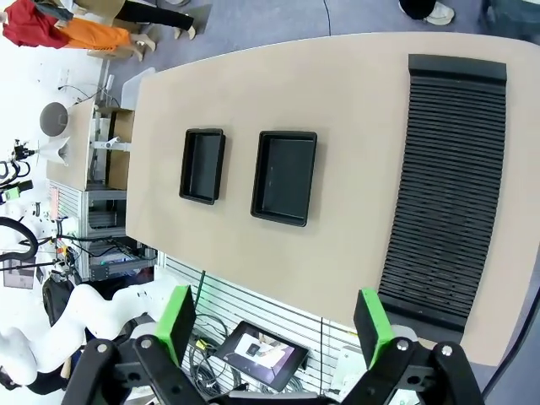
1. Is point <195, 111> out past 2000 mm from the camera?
No
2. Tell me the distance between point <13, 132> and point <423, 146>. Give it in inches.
Approximately 140.7 in
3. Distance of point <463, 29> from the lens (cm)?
Approximately 105.0 cm
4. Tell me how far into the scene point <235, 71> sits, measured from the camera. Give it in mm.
Approximately 721 mm
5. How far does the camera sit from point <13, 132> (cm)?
Approximately 229.7 cm
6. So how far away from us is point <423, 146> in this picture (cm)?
Approximately 46.0 cm
